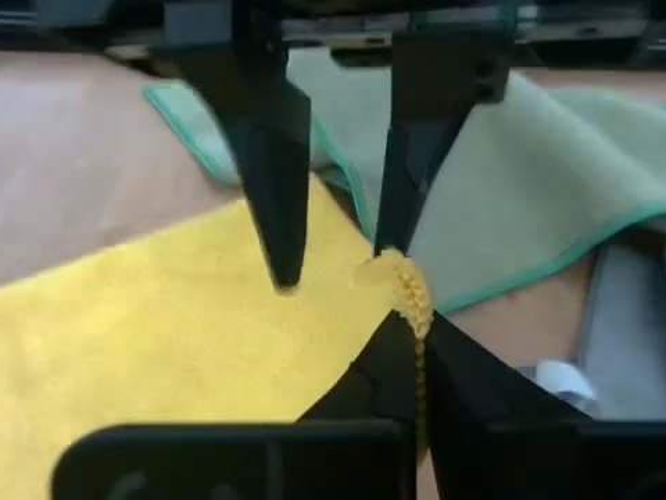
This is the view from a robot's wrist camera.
Operator: Which is closer to where the photo was taken from, point (477, 277) or point (131, 209)?
Robot: point (477, 277)
Operator: Give me the range from the camera to point (486, 435). Give it in centimetres. Round it.
Robot: 6
Operator: What's the depth to point (193, 70)? Give it in centimetres. Round it.
Robot: 13
Operator: Seen from the camera, which is farther off, point (562, 185) or point (111, 21)?
Robot: point (562, 185)
Operator: How far does the camera sit from point (314, 220)? Give it in centimetres. Round it.
Robot: 24
